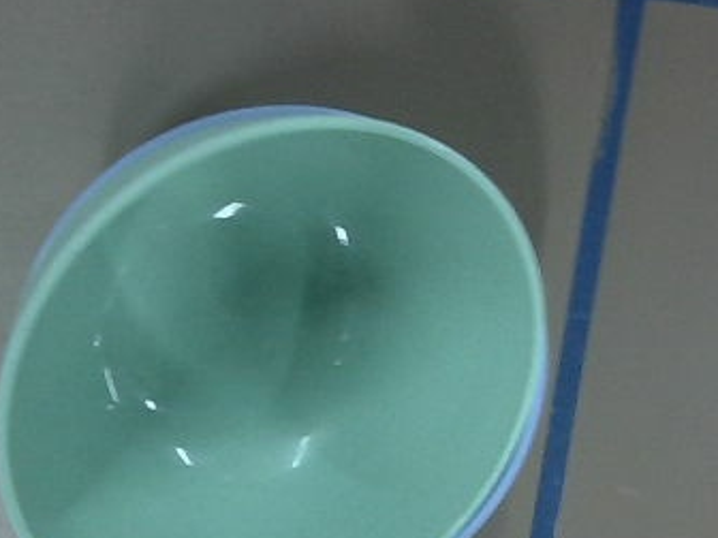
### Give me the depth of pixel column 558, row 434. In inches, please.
14.5

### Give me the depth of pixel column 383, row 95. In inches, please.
13.2

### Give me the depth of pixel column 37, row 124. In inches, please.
12.6

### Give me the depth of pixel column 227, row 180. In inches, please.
12.2

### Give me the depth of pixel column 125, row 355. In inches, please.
12.5

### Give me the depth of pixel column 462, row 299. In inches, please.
11.7

